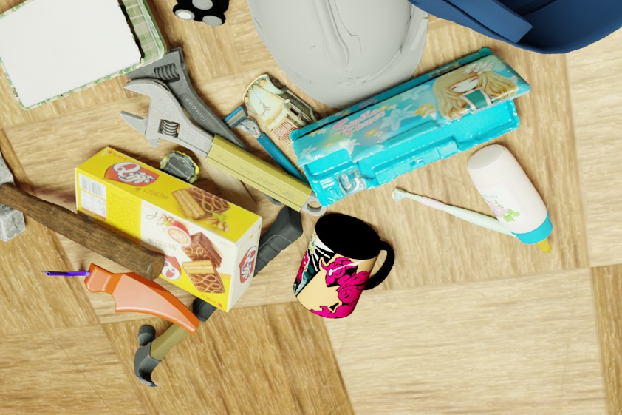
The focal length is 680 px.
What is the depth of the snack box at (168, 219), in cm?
81.7
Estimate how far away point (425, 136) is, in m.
0.636
